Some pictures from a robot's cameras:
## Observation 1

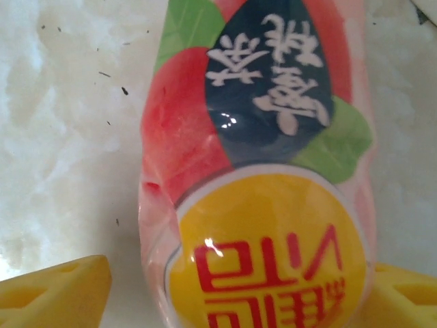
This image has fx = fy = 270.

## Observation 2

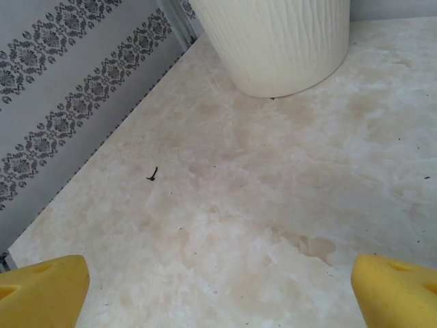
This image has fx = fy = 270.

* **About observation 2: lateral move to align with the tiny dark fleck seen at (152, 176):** 12 cm left
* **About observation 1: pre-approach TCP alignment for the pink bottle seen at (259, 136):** 1 cm right / 5 cm up
